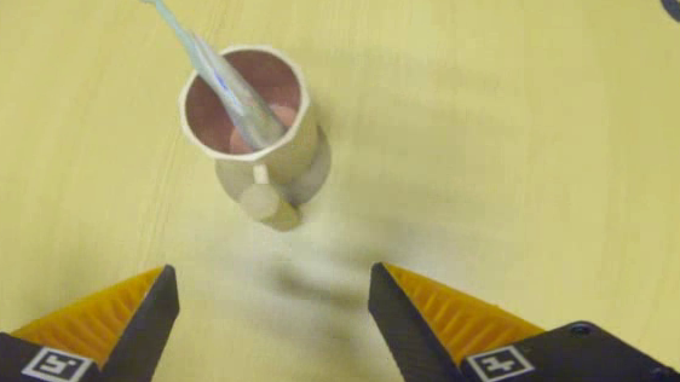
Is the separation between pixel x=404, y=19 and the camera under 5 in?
nope
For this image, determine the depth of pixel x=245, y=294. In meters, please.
0.272 m
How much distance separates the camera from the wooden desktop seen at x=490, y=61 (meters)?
0.294 m
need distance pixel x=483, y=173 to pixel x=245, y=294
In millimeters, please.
200 mm
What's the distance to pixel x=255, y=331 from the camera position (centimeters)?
26.8 cm
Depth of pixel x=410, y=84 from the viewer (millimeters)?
291 mm
